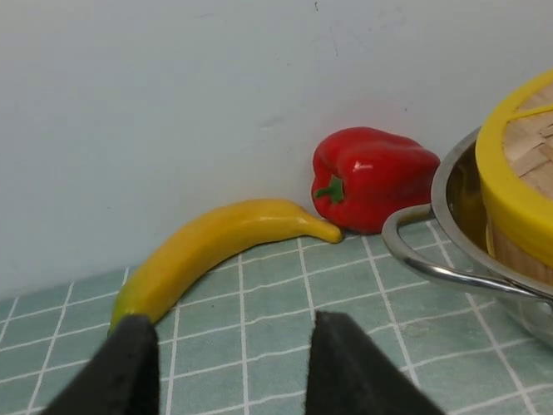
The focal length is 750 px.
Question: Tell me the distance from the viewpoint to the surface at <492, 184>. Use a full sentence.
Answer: The z-distance from the camera to the surface at <492, 184> is 386 mm.

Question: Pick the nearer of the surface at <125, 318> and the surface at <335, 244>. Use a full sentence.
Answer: For the surface at <125, 318> versus the surface at <335, 244>, closer to the camera is the surface at <125, 318>.

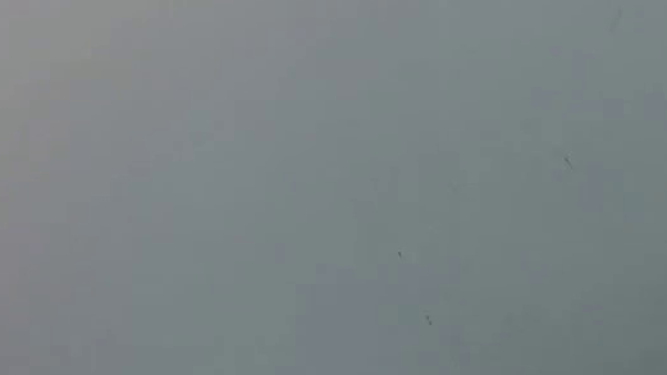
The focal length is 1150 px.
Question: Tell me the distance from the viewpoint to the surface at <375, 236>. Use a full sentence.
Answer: The z-distance from the camera to the surface at <375, 236> is 584 mm.

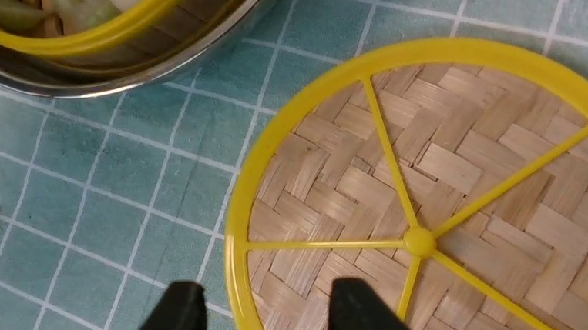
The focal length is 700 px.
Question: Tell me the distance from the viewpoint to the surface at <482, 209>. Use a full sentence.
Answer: The z-distance from the camera to the surface at <482, 209> is 350 mm.

